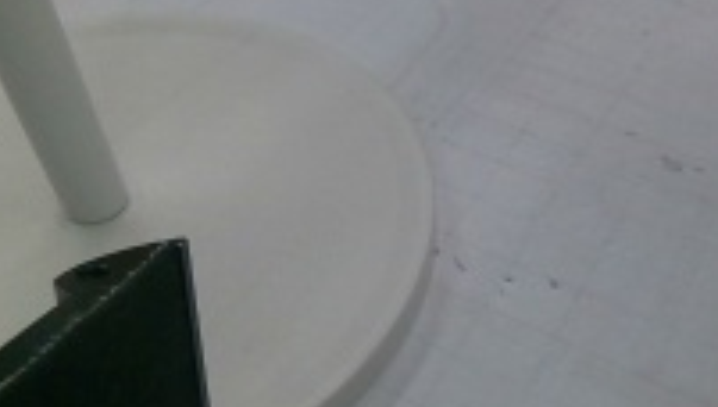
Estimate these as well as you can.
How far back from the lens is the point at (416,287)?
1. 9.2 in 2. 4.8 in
1.
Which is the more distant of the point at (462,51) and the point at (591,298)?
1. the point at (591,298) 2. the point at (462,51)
2.
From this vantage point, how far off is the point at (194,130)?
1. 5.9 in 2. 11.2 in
2.
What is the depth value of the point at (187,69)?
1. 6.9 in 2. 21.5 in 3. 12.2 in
3.
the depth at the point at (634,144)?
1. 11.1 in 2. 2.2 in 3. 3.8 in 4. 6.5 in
1.
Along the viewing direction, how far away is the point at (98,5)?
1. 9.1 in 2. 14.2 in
2.
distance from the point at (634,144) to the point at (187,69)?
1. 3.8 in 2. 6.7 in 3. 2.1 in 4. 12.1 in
2.
